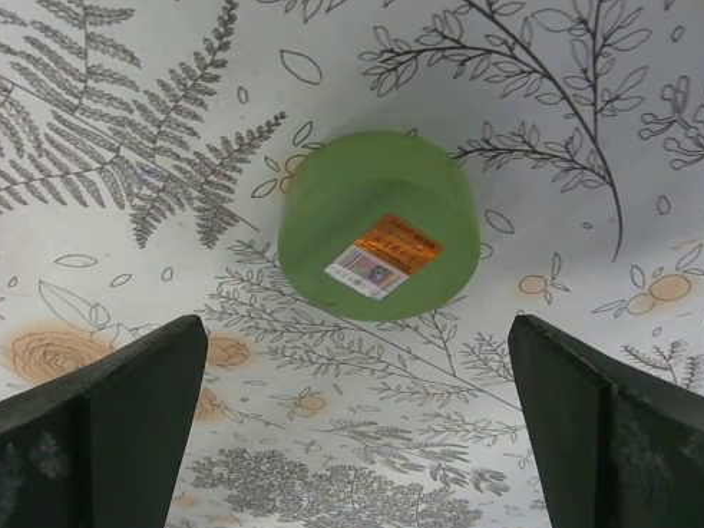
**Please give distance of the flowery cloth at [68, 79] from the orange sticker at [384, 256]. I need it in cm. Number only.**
8.2

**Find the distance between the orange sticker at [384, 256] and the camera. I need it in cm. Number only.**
13.6

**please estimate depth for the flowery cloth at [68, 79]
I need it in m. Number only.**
0.124

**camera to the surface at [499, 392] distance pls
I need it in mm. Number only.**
211

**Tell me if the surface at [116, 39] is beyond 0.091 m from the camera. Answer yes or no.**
Yes

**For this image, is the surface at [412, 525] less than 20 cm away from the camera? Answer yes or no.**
No

